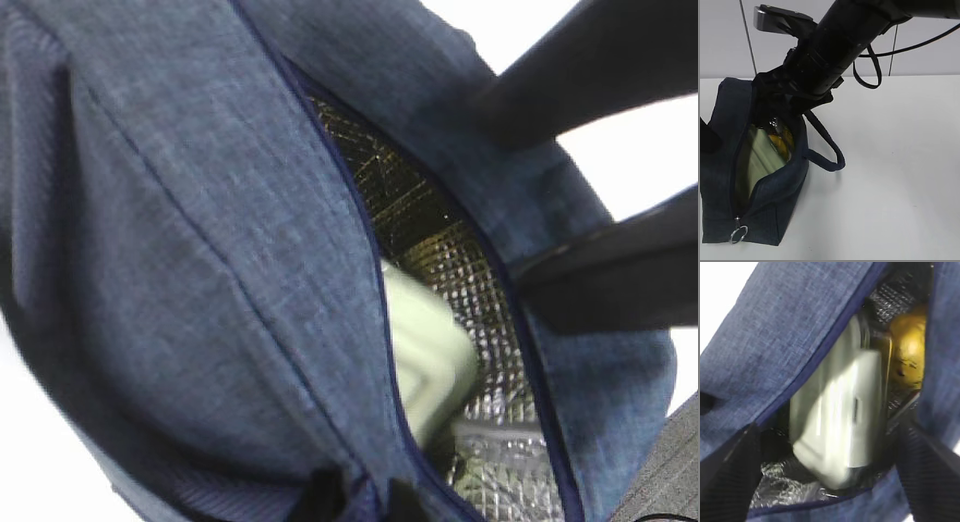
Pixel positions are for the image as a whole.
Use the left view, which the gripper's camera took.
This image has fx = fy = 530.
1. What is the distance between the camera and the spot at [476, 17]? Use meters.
Depth: 0.384 meters.
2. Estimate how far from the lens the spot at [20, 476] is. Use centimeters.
About 26.4 centimeters from the camera.
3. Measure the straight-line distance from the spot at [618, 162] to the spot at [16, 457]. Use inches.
I get 16.5 inches.
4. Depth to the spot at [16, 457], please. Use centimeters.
Roughly 26.5 centimeters.
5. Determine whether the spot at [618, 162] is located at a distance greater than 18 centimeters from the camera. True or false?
true
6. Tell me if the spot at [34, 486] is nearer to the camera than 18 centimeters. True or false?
false
